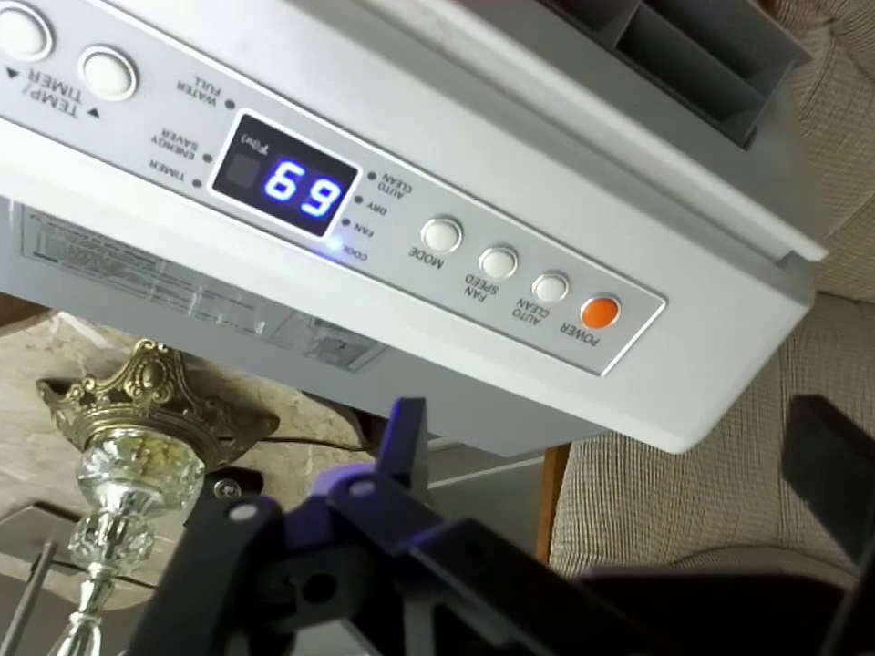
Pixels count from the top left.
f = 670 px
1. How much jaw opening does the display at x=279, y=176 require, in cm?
4.1 cm
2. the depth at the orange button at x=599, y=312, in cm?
28.7 cm
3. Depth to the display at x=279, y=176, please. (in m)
0.228 m
